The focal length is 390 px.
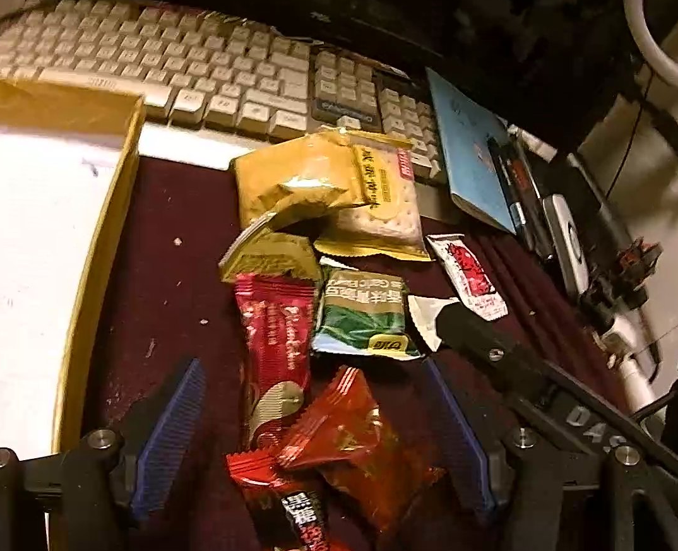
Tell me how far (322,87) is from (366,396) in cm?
24.7

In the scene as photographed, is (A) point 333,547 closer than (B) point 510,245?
Yes

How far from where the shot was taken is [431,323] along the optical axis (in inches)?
8.24

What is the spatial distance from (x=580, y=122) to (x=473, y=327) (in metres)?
0.392

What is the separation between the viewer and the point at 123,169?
15.5 cm

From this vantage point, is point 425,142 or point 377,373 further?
point 425,142

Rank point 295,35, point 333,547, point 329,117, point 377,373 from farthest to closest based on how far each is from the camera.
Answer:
point 295,35 > point 329,117 > point 377,373 > point 333,547

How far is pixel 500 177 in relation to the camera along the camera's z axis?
34.0cm

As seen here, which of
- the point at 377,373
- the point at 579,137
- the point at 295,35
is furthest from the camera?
the point at 579,137

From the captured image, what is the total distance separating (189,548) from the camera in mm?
111

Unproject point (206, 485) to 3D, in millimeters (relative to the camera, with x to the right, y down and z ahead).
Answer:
(-50, 82, 130)

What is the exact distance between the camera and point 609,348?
304 mm

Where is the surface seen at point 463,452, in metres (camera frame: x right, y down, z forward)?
(0.028, 0.040, 0.078)

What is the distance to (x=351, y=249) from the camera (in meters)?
0.230

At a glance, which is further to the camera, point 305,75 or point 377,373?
point 305,75

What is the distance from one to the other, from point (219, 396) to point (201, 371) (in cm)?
5.0

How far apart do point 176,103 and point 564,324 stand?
0.332 metres

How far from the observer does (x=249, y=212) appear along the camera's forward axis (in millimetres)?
200

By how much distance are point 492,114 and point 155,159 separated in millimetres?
350

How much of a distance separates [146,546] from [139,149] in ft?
0.720

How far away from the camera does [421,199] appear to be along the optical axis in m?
0.304

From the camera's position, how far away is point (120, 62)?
21.7 cm

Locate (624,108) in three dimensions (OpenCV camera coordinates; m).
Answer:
(0.354, -0.196, 0.347)
